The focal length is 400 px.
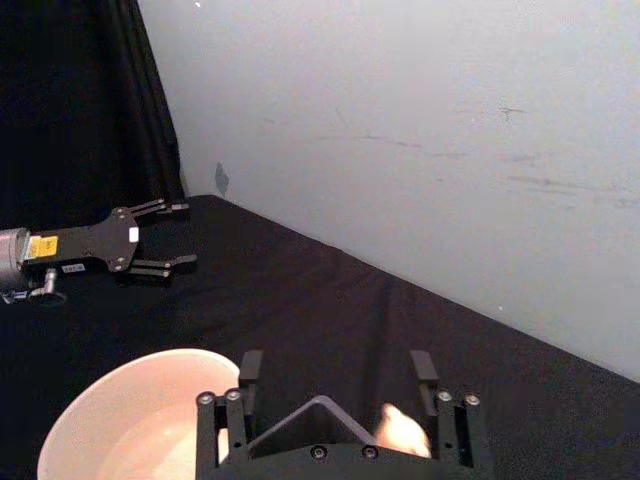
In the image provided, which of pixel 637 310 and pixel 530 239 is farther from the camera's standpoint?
pixel 530 239

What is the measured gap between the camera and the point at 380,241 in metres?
0.533

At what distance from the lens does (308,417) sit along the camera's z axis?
193 mm

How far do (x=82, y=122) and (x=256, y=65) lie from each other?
49.9 centimetres

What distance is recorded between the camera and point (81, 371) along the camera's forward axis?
15.96 inches

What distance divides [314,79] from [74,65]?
2.030ft

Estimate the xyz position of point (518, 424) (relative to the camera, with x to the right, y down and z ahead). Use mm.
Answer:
(159, 146, 310)

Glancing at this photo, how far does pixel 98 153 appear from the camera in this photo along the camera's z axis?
900 mm

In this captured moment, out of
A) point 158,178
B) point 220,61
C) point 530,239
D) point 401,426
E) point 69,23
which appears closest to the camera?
point 401,426

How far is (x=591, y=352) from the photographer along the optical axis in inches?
14.40

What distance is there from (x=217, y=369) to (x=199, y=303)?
0.699 feet

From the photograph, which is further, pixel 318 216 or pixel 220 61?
pixel 220 61

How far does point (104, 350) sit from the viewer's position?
43.4 cm

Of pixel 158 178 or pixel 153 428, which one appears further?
pixel 158 178

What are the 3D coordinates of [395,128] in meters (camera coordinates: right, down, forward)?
(0.088, -0.127, 0.447)

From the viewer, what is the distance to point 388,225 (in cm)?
51.2

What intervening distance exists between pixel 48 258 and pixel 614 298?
1.629 feet

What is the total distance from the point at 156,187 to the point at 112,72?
271 mm

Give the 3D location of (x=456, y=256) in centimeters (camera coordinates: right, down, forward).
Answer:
(15.7, 1.8, 44.6)

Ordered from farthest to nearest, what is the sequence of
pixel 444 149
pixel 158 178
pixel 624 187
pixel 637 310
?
pixel 158 178
pixel 444 149
pixel 637 310
pixel 624 187

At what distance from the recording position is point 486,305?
1.434 feet

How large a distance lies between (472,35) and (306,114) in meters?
0.260

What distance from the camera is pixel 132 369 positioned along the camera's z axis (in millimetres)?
305
